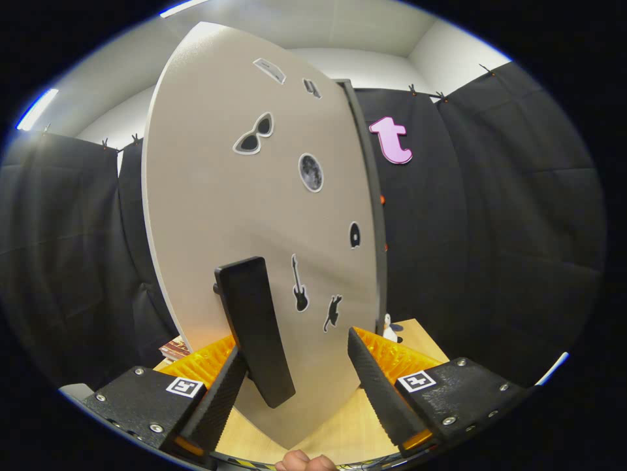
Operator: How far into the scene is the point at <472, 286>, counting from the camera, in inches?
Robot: 31.5
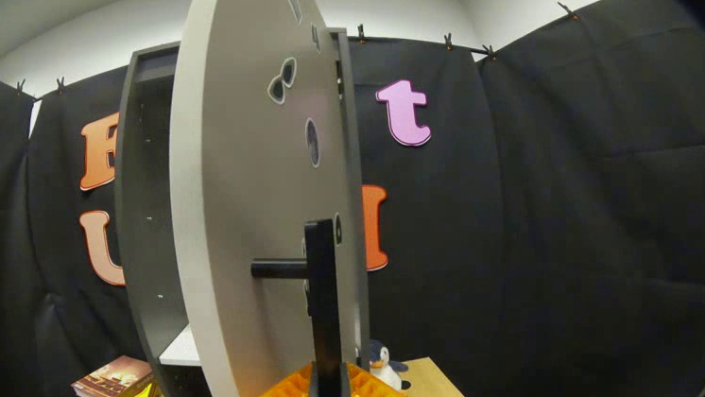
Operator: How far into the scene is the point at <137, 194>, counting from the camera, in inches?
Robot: 16.6
